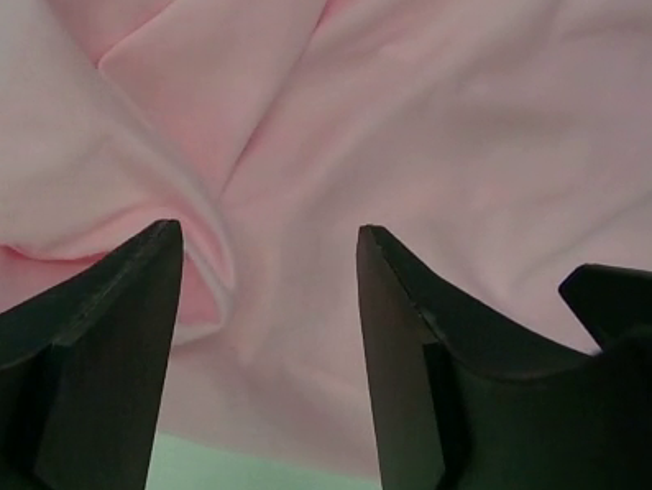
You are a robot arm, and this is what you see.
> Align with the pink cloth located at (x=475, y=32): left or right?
Right
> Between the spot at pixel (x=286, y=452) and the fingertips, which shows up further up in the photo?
The fingertips
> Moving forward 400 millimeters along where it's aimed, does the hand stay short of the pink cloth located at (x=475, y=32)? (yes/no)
No
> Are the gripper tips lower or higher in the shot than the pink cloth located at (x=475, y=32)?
Lower
